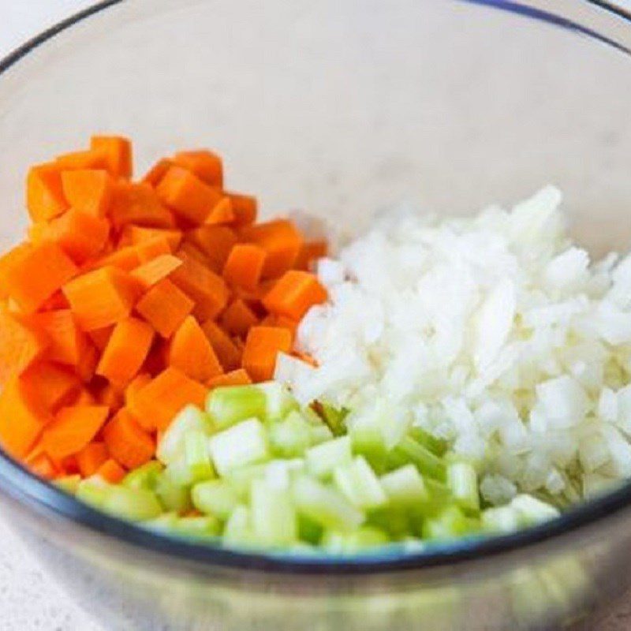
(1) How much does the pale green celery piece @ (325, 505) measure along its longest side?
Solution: About 0.5 inches
